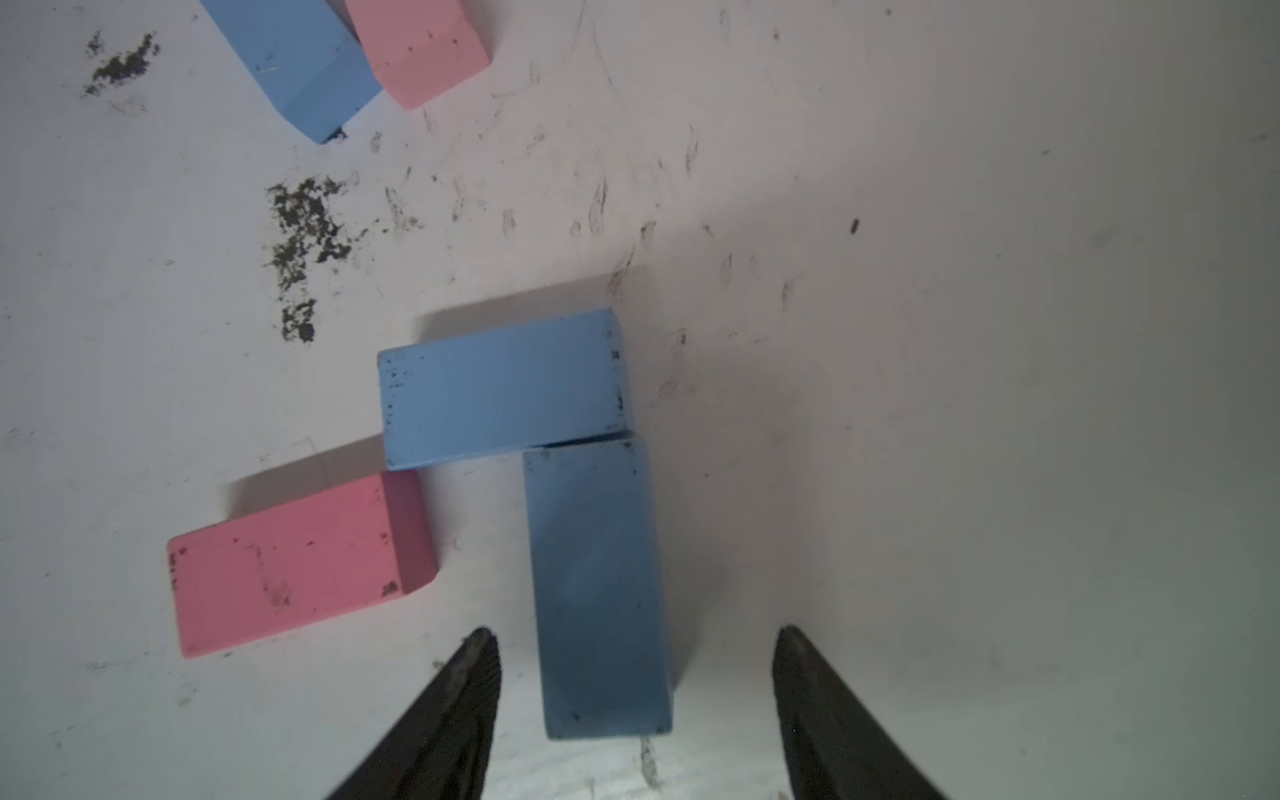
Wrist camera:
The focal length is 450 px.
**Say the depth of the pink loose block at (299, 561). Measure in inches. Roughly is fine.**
4 inches

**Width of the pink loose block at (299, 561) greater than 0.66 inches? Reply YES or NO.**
YES

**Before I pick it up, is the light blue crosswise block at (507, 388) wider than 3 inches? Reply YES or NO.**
NO

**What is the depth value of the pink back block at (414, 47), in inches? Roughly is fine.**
5 inches

